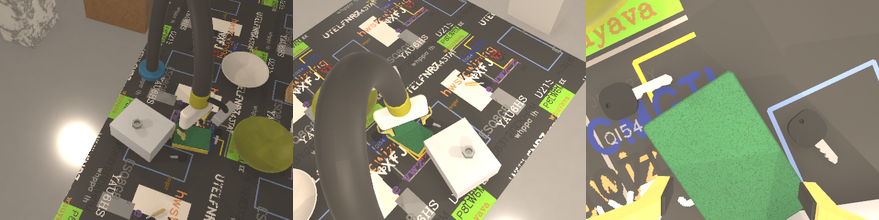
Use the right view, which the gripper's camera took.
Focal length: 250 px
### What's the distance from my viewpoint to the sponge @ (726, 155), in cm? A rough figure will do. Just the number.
16

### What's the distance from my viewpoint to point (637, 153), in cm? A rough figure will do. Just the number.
18

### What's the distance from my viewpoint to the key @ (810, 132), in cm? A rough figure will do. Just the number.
19

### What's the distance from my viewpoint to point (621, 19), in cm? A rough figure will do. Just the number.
17

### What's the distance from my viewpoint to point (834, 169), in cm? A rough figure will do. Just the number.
20

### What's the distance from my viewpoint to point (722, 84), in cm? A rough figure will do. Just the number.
16

